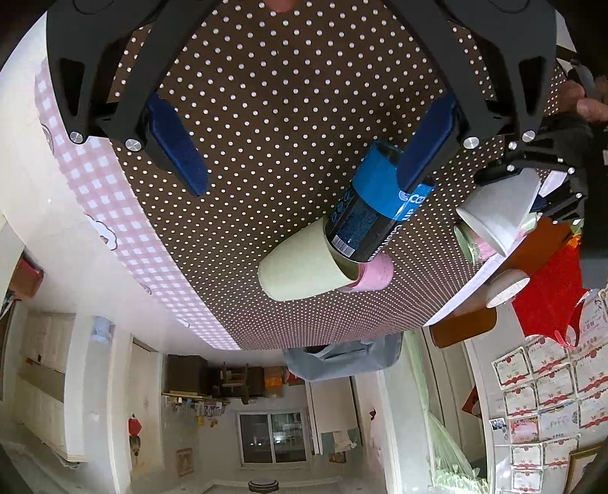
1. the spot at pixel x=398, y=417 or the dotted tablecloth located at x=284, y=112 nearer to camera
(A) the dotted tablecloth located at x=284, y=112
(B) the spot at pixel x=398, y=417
A
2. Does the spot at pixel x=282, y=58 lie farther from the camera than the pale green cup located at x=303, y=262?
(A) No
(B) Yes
A
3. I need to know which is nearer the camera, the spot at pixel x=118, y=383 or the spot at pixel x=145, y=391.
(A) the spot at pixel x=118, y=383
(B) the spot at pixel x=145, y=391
A
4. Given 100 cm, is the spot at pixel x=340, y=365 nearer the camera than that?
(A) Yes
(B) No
A
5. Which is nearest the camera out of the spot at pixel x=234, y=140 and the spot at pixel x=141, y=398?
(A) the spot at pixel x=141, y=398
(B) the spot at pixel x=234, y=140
B
